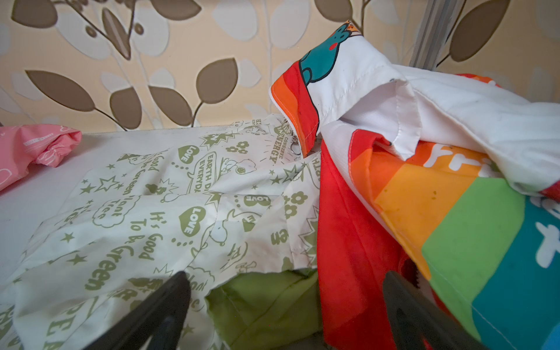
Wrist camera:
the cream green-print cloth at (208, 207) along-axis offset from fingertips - 4.3in.
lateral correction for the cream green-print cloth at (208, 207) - Left.
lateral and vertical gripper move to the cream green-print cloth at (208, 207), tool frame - 3.0in left, 1.5in down.
